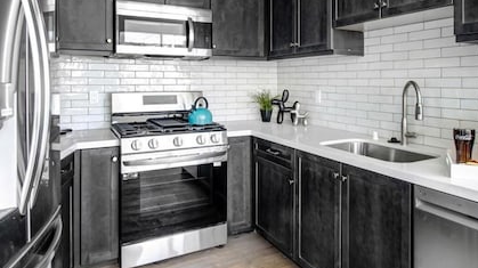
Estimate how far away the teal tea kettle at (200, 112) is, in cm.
305.7
